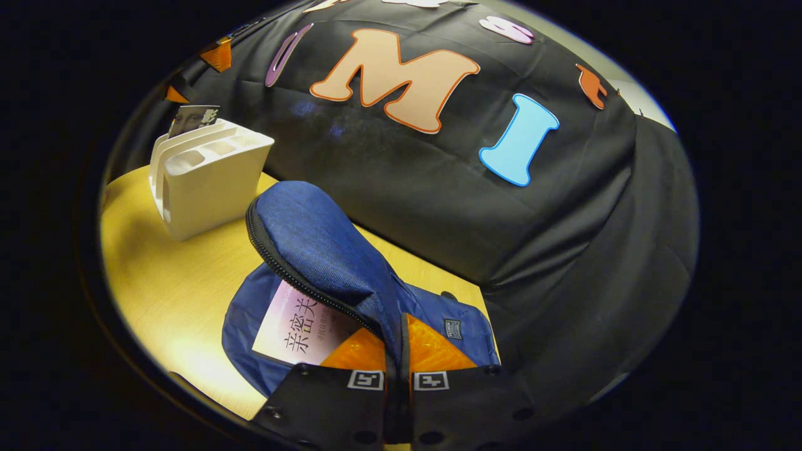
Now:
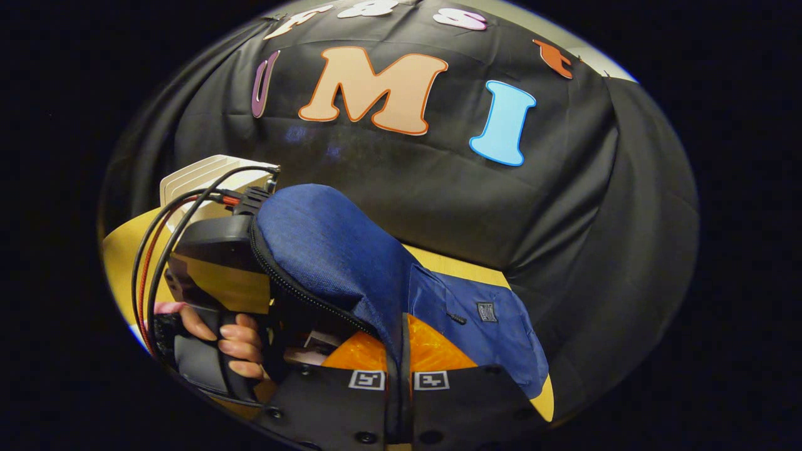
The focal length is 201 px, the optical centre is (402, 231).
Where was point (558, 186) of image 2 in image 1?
[557, 214]
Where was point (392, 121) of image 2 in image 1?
[405, 114]
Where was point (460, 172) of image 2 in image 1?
[462, 180]
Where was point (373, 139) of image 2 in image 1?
[380, 128]
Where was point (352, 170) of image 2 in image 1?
[350, 157]
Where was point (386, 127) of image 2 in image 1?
[397, 118]
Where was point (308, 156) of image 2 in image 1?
[309, 134]
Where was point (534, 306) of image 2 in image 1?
[502, 325]
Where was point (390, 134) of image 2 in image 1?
[399, 126]
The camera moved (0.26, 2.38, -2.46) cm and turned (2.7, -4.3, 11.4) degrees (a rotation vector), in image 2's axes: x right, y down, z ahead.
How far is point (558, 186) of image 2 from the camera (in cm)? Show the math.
In image 1: (557, 214)
Lens distortion: too large to triangulate
Depth by eye ≈ 46.6 cm
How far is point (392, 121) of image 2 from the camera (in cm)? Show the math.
In image 1: (405, 114)
Lens distortion: too large to triangulate
Depth by eye ≈ 46.1 cm
